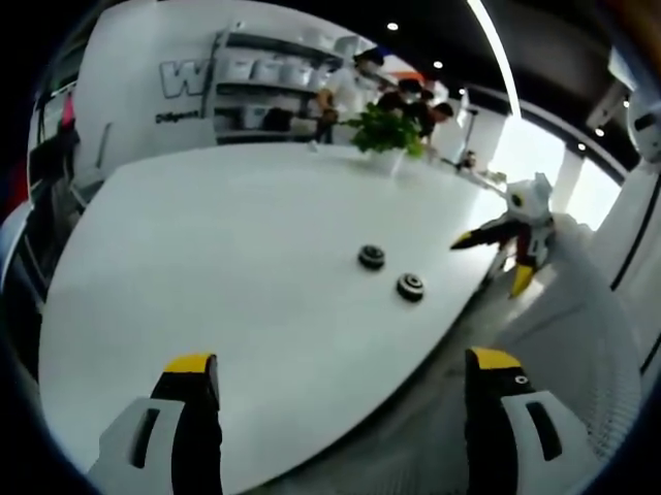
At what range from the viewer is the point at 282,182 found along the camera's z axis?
580mm

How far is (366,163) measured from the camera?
1.010 metres

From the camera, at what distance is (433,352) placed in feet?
0.765

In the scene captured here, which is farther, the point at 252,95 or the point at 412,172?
the point at 252,95

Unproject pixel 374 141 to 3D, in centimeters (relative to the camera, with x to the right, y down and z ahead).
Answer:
(15.7, -46.3, 83.2)

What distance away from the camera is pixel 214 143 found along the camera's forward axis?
1125 millimetres

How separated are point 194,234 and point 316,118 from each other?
2.969 m

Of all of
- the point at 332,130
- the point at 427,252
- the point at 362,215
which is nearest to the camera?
the point at 427,252

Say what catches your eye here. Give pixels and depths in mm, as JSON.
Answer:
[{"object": "plant", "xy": [387, 129], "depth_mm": 780}, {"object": "shelves", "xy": [293, 95], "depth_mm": 2283}]

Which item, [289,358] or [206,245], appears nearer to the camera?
[289,358]

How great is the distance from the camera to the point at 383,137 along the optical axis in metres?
0.805

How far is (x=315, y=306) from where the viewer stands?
9.90 inches

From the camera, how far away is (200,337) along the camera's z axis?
7.11 inches

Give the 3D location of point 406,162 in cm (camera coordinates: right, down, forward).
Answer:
(48.2, -62.1, 138.2)

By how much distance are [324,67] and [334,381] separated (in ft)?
10.562

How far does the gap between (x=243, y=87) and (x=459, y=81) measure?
4238mm

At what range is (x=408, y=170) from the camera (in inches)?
43.92

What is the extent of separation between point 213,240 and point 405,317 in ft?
1.008
